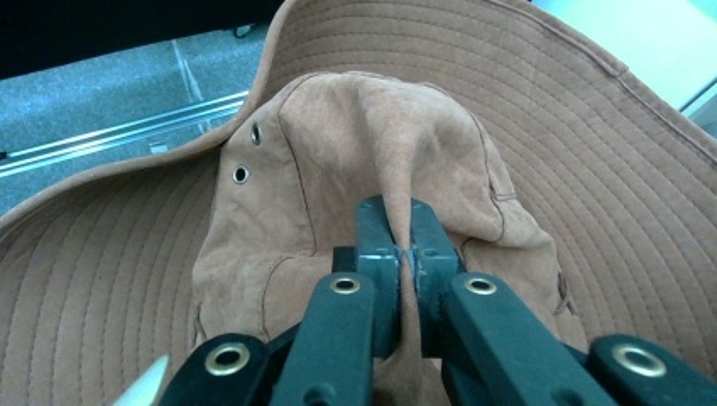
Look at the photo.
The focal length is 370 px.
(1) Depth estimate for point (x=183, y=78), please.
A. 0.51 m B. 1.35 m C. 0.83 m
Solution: B. 1.35 m
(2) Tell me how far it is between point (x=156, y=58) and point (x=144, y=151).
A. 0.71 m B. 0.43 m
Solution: B. 0.43 m
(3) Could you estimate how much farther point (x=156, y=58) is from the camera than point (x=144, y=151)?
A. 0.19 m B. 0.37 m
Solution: A. 0.19 m
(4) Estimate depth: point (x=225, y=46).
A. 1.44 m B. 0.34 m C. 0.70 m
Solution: A. 1.44 m
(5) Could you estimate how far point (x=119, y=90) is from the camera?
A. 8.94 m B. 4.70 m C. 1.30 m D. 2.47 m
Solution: C. 1.30 m
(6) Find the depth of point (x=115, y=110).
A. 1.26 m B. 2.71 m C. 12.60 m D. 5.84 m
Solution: A. 1.26 m
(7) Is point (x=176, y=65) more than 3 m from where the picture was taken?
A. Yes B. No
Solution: B. No
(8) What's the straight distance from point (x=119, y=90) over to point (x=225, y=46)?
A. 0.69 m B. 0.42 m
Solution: B. 0.42 m
